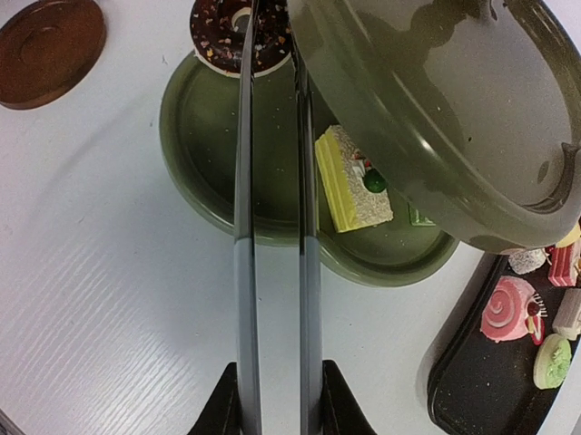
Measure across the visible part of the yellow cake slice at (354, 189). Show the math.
True size ≈ 6.6 cm
Opposite edges: (337, 125), (365, 227)
Size in the image = √((365 - 337)² + (227 - 125)²) = 106 px
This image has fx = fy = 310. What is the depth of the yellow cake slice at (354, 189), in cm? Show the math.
Depth = focal length × true size / size in the image = 310 × 6.6 / 106 = 19.3 cm
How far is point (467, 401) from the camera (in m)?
0.226
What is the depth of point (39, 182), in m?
0.162
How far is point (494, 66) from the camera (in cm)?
9.5
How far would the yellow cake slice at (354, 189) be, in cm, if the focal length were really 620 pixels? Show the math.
Depth = focal length × true size / size in the image = 620 × 6.6 / 106 = 38.6 cm
